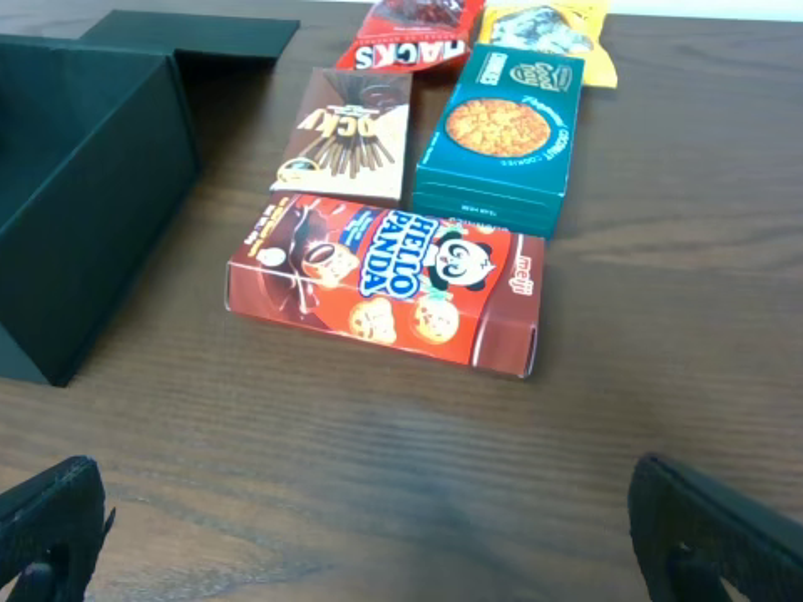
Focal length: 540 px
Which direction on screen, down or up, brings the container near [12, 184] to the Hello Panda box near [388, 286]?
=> down
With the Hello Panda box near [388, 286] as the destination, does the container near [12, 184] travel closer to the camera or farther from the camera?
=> closer
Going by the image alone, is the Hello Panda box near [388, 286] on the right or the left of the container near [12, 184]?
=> right
